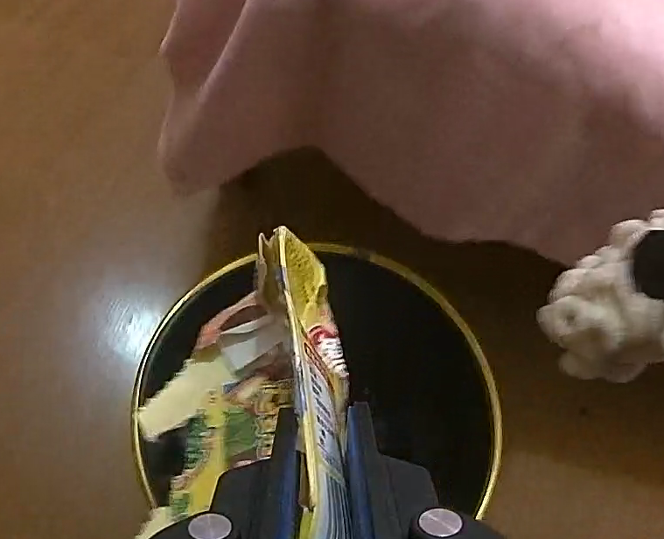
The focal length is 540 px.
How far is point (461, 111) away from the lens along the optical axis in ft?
1.032

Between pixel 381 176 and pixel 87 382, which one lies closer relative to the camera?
pixel 381 176

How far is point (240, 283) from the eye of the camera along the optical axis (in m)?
0.360

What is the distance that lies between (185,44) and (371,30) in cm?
11.7

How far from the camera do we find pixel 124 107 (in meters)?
0.659

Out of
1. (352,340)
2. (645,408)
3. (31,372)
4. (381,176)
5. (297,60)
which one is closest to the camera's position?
(297,60)

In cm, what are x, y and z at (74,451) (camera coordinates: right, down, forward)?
(-25.9, 18.2, 47.7)

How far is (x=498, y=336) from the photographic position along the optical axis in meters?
0.663

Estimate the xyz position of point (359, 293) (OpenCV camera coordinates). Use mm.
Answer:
(20, 18, 398)

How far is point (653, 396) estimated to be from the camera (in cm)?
69.9

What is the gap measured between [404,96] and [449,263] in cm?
39.5

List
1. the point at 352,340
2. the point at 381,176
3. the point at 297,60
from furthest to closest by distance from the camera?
1. the point at 352,340
2. the point at 381,176
3. the point at 297,60

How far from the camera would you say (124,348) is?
53.5cm

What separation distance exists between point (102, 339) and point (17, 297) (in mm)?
113

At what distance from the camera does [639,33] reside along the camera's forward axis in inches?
11.19

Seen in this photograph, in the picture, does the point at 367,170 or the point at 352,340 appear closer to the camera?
the point at 367,170

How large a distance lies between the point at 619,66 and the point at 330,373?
26.8 cm

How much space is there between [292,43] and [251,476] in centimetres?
26.5

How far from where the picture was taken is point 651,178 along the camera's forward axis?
318mm

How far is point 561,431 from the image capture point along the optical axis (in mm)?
633

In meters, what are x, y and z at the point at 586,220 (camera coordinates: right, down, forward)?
(0.192, -0.038, 0.373)

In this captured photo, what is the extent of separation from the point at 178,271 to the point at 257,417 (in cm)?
47.0
